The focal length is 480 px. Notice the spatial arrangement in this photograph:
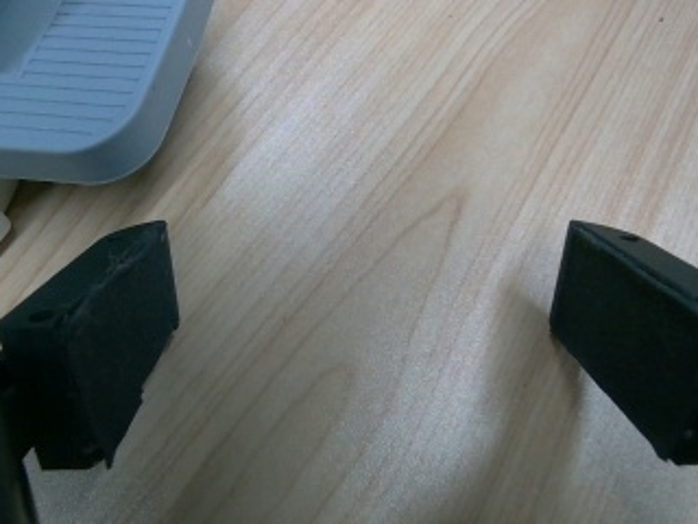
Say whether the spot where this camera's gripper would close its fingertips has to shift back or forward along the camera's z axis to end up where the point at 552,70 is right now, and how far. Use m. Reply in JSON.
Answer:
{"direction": "forward", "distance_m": 0.023}

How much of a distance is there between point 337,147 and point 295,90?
0.072 feet

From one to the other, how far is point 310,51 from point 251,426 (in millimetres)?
102

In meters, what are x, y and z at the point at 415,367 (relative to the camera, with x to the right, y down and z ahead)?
(0.014, 0.022, 0.099)

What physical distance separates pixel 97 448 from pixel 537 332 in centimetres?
8.6

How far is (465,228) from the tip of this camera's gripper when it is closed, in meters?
0.024

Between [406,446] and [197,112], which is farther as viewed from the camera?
[197,112]

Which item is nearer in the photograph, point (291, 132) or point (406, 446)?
point (406, 446)

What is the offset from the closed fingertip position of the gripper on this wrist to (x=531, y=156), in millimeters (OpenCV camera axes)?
(40, -29, 11)

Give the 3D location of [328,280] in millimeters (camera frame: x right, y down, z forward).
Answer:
(-5, 4, 107)

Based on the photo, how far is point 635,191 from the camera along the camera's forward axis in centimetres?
11.9

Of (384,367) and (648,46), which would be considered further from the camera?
(648,46)

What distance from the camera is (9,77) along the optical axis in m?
0.086

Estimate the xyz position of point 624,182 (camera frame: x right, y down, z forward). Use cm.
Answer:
(6.9, -2.0, 12.0)

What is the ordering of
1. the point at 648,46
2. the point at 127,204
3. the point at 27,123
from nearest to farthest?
1. the point at 27,123
2. the point at 127,204
3. the point at 648,46

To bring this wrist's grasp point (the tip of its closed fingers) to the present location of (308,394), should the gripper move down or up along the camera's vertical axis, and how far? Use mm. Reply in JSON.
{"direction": "down", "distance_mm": 25}

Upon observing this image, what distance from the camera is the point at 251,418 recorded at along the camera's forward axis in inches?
3.70

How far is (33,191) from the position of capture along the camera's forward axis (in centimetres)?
11.3

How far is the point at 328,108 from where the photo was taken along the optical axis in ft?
0.415

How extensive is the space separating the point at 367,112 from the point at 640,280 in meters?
0.079

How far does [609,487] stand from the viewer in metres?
0.091

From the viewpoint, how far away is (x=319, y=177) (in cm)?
11.8

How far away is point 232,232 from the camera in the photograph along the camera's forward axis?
11.1cm

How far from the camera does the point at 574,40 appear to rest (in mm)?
140

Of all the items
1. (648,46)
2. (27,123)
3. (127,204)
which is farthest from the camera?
(648,46)

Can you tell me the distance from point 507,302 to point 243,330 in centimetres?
5.8

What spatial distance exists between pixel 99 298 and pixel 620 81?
14.2 cm
